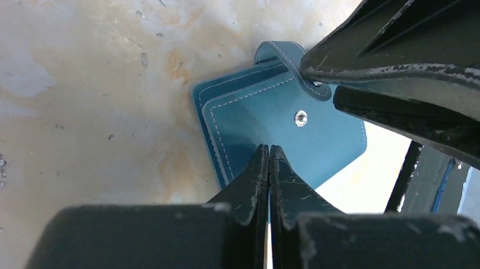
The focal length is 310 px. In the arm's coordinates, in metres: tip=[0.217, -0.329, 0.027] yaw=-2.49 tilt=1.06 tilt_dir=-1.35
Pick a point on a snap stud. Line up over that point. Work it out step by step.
Snap stud: at (300, 119)
Going straight down, the gripper lands at: (248, 151)
Error right in the image ≈ 0.023 m
Error up in the image ≈ 0.017 m
Image right, in the arm's axes = (cos(yaw), sin(yaw)) = (cos(-2.49), sin(-2.49)) = (-0.795, -0.606)
Image up, in the arm's axes = (-sin(yaw), cos(yaw)) = (0.606, -0.795)
Move = error right * image right + error up * image up = 0.023 * (-0.795, -0.606) + 0.017 * (0.606, -0.795) = (-0.008, -0.027) m
Target = tip + move = (0.217, -0.329) + (-0.008, -0.027) = (0.209, -0.356) m
Length of the move = sqrt((-0.008)^2 + (-0.027)^2) = 0.028 m
Lined up already (within 0.02 m)? 0.028 >= 0.02, so no
